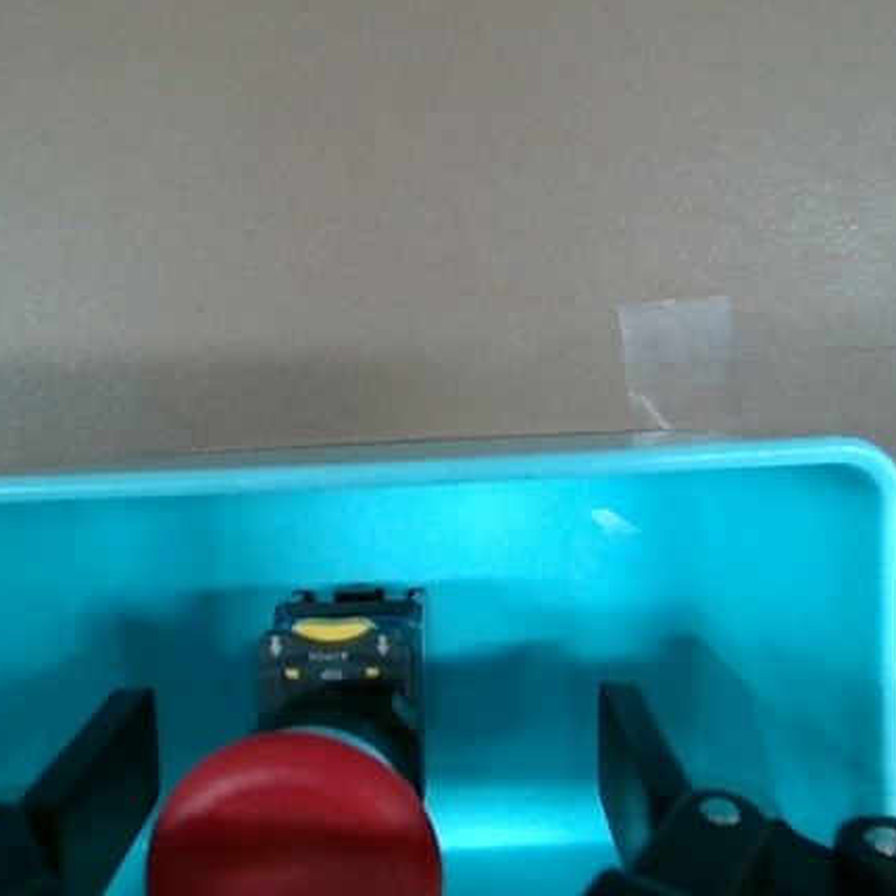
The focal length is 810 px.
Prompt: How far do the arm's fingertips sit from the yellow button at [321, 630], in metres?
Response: about 0.040 metres

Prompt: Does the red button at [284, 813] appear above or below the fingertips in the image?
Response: below

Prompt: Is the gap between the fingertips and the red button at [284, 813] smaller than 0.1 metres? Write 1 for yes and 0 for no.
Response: 1

